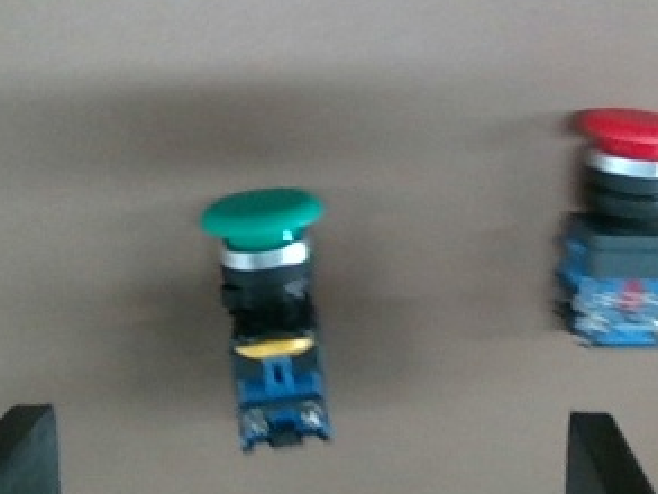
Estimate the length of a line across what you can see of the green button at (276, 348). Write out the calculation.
Real size ≈ 8.3 cm
Edges: (258, 189), (287, 446)
Size in pixels = sqrt((287 - 258)^2 + (446 - 189)^2) = 259 px
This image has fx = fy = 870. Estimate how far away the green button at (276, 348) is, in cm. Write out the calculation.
Distance = focal length * real size / size in pixels = 870 * 8.3 / 259 = 27.9 cm
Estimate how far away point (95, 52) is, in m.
0.28
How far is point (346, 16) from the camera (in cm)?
29.3
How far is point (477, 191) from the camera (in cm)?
30.8
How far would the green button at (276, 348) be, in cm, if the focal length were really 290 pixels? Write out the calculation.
Distance = focal length * real size / size in pixels = 290 * 8.3 / 259 = 9.3 cm
